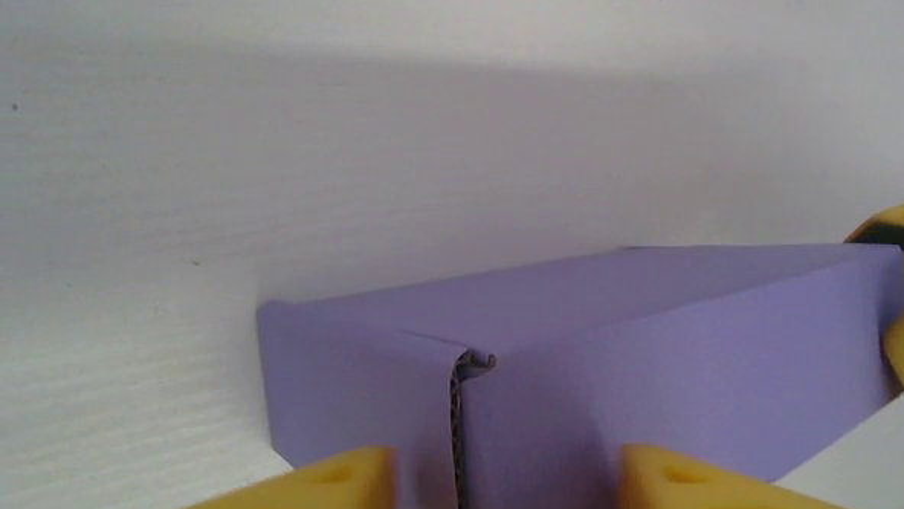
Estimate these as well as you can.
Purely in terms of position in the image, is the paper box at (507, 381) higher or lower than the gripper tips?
Higher

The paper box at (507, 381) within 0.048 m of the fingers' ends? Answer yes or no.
Yes

